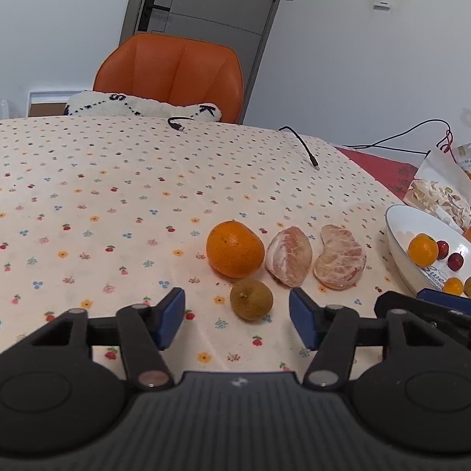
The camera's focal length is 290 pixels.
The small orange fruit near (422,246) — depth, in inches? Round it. 11 in
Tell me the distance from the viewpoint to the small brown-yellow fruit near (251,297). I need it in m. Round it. 0.17 m
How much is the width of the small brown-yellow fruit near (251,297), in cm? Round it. 3 cm
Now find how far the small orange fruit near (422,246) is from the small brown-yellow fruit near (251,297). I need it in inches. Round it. 9 in
